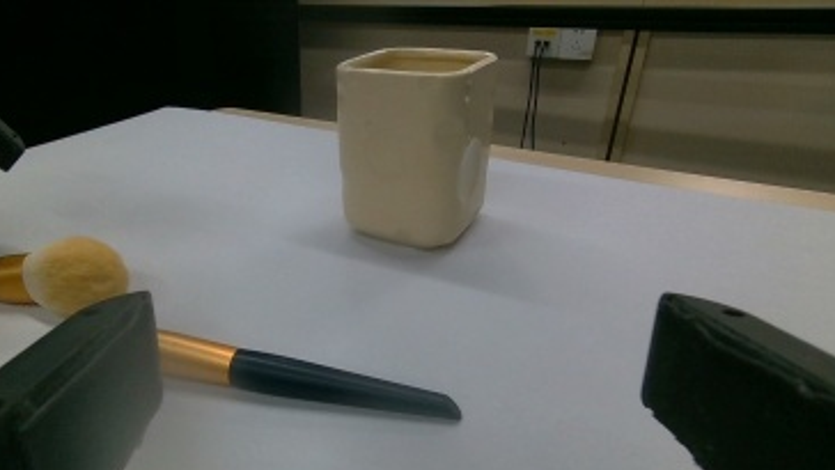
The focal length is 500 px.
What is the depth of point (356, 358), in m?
0.235
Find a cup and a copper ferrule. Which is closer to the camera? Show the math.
Cup: at (414, 90), depth ≈ 26.5 cm
Copper ferrule: at (196, 358), depth ≈ 21.8 cm
Comparison: 21.8 < 26.5
Closer to the camera: copper ferrule
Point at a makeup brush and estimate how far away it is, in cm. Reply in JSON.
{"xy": [60, 278], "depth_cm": 24.2}
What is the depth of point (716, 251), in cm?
30.4
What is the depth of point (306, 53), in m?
1.749
